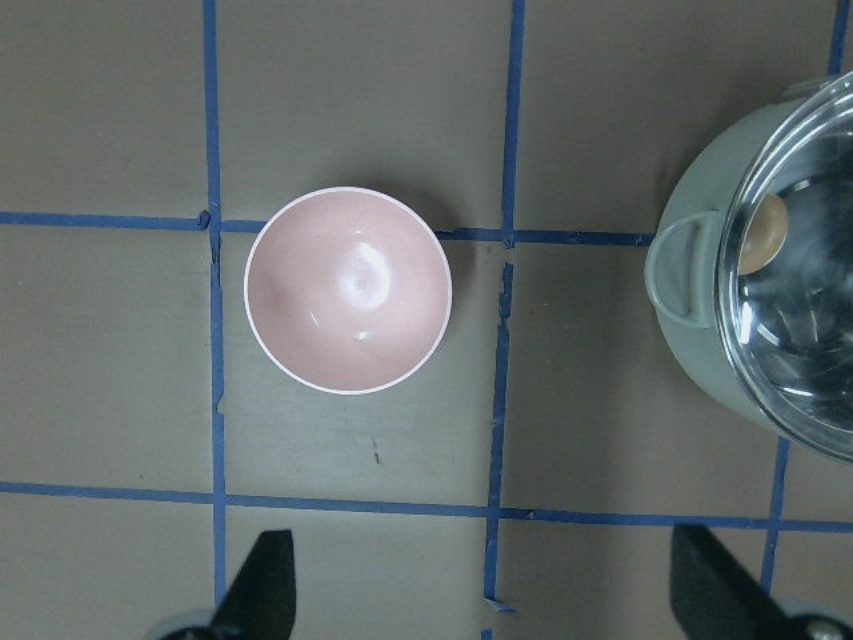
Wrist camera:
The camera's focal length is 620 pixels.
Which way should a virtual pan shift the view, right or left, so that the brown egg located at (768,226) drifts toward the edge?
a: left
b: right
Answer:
a: left
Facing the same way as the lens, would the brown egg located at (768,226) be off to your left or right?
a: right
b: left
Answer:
a: right
